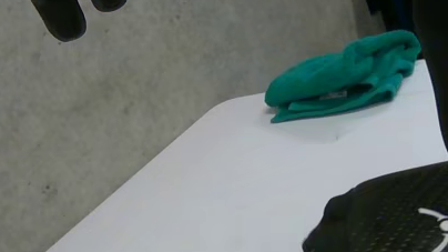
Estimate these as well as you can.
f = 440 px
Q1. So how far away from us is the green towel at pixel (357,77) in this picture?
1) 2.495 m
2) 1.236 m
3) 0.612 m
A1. 3

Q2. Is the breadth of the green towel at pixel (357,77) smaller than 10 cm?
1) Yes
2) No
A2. 1

